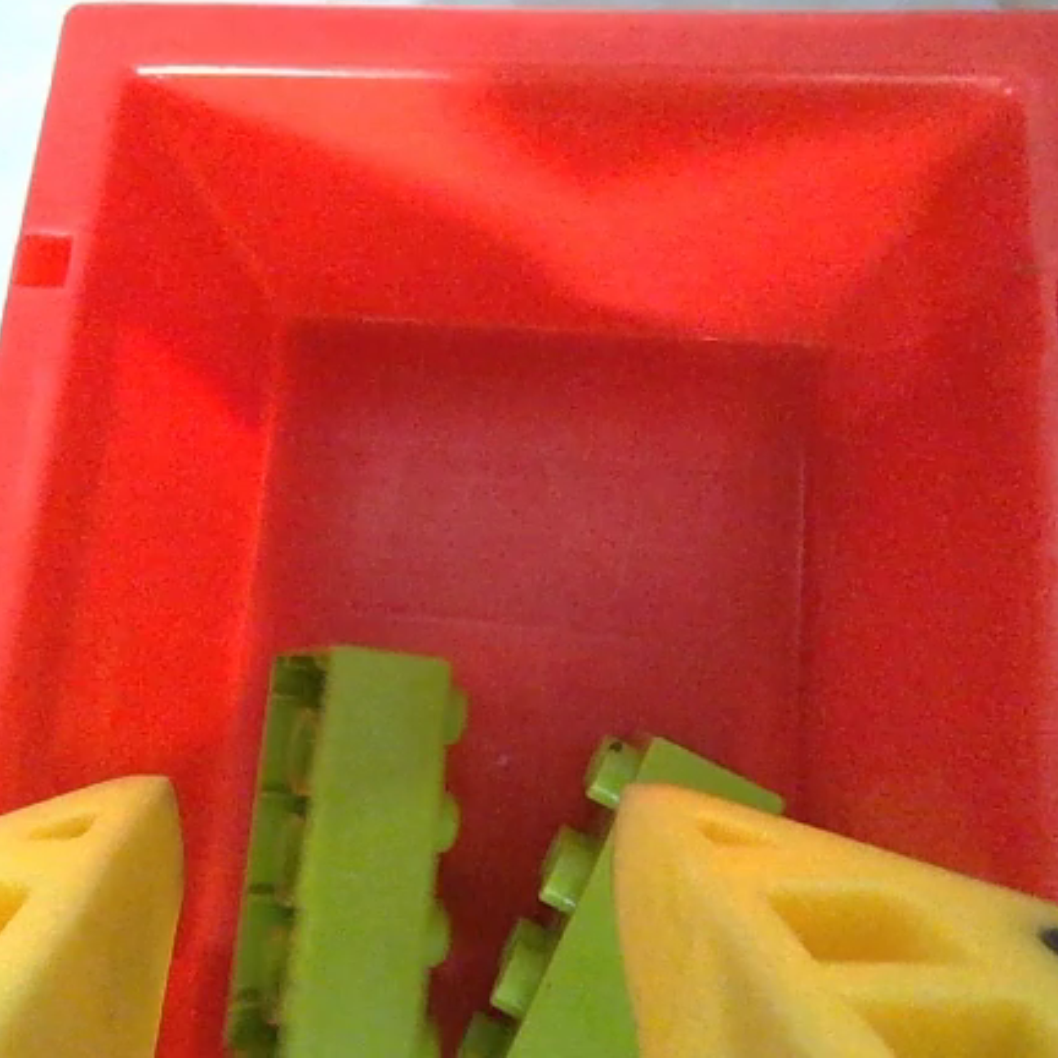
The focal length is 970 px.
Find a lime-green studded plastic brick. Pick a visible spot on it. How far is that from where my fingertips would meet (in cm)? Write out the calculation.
Where the fingertips would meet: pixel (396, 829), depth: about 9.4 cm
Lime-green studded plastic brick: pixel (341, 941), depth: about 11.6 cm
Forward = object depth - fingertip depth = 11.6 - 9.4 = 2.2 cm
Right of the fingertips: about -0.6 cm
Down from the fingertips: about 2.2 cm
Total distance = sqrt(forward^2 + right^2 + down^2) = sqrt(2.2^2 + (-0.6)^2 + 2.2^2) = 3.2 cm
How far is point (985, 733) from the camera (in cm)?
9.9
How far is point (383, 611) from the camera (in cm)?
17.4
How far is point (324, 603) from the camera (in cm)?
17.5
